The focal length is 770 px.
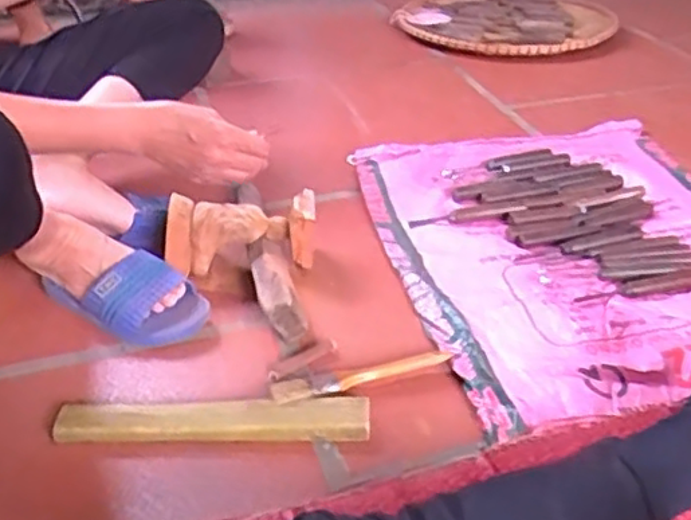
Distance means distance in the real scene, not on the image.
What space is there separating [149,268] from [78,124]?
18.2 cm

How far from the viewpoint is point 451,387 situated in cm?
76.9

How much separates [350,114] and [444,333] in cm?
61.1

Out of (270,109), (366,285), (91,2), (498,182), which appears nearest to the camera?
(366,285)

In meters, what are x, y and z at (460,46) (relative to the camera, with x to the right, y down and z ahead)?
(0.237, -0.438, 1.561)

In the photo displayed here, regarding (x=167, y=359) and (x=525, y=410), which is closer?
(x=525, y=410)

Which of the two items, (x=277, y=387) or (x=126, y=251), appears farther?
(x=126, y=251)

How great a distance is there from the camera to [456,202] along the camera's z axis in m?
1.065

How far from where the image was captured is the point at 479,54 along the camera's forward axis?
152.5cm

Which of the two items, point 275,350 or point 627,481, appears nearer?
point 627,481

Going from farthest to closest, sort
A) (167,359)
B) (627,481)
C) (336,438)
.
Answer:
(167,359), (336,438), (627,481)

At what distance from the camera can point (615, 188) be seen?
105.5cm

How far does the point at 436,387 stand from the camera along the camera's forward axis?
0.771m

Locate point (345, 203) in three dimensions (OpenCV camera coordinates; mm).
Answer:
(1, -78, 1073)

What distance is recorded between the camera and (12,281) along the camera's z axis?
3.062 ft

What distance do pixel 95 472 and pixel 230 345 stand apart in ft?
0.635

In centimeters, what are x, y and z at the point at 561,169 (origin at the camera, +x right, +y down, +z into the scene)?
(31.8, -13.2, 111.5)

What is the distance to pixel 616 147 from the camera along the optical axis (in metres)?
1.177

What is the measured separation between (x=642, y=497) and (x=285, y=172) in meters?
0.755

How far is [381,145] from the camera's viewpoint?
3.856 ft

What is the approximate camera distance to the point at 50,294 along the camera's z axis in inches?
35.62

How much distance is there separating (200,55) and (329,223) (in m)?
0.337

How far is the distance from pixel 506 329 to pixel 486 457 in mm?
183
